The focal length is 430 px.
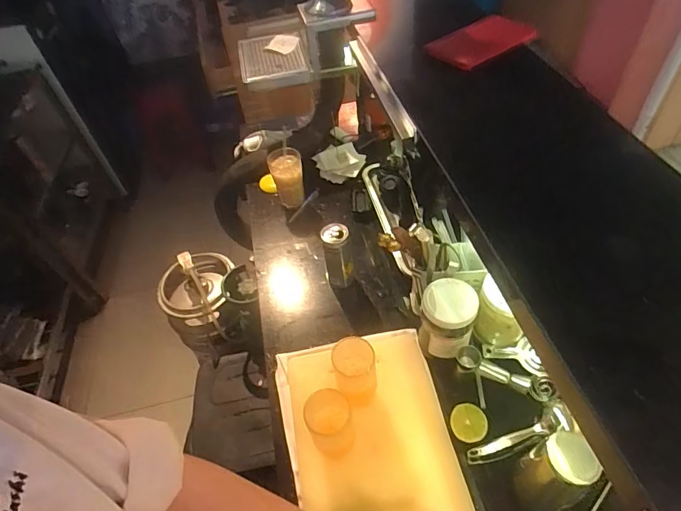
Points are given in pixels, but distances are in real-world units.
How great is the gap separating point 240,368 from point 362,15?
935 mm

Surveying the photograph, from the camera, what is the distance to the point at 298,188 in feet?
3.366

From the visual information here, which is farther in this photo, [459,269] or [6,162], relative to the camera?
[6,162]

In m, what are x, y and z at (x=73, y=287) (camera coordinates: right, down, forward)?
(-1.059, 0.126, 1.682)

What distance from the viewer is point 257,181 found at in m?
1.132

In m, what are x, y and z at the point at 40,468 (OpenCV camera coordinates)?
(-0.178, 0.126, 0.252)

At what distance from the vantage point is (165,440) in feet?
1.290

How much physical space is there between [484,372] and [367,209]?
0.460 meters

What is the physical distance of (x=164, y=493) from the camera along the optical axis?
0.379 meters

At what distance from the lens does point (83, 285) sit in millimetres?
1724

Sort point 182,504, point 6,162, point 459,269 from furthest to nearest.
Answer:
point 6,162, point 459,269, point 182,504

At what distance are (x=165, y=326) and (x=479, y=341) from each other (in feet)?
4.951

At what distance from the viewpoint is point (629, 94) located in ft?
6.419

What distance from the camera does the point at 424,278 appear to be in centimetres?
73.1

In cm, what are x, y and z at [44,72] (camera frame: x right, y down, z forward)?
(-121.8, -75.4, 174.6)

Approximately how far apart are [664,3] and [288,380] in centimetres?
203.0

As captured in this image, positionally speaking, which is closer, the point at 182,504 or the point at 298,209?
the point at 182,504

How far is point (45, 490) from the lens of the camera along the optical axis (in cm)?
25.1

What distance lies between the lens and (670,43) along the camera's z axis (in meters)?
1.736

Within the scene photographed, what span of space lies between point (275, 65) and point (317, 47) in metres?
0.116

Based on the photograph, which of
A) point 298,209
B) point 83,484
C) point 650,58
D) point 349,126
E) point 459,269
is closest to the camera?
point 83,484

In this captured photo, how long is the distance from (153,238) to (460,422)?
188.5cm

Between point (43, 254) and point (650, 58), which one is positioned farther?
point (650, 58)
